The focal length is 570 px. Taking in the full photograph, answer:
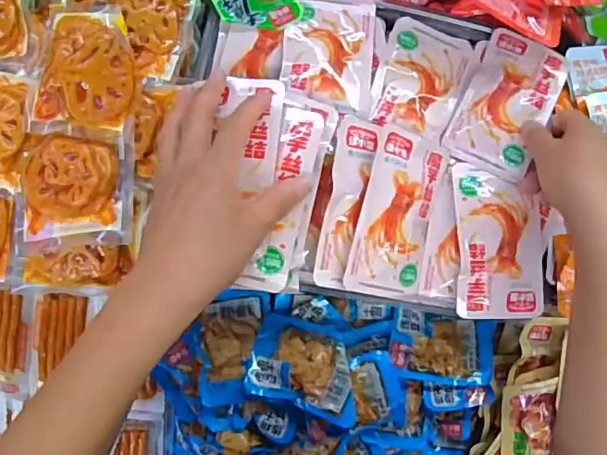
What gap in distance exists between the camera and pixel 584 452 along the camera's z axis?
1.053ft

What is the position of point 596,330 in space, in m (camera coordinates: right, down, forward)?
(0.190, 0.066, 0.333)

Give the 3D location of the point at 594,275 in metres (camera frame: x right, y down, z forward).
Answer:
(0.191, 0.030, 0.341)

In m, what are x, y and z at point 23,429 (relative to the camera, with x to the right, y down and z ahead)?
(-0.167, 0.113, 0.290)

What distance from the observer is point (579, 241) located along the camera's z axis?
0.353 m

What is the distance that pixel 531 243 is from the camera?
44.0 centimetres

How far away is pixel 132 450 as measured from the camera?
512 millimetres

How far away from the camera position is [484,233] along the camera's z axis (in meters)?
0.438

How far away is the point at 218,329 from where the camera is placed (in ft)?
1.569

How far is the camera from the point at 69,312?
1.634ft

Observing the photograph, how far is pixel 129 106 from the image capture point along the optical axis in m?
0.415

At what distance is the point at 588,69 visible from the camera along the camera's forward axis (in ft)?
1.481
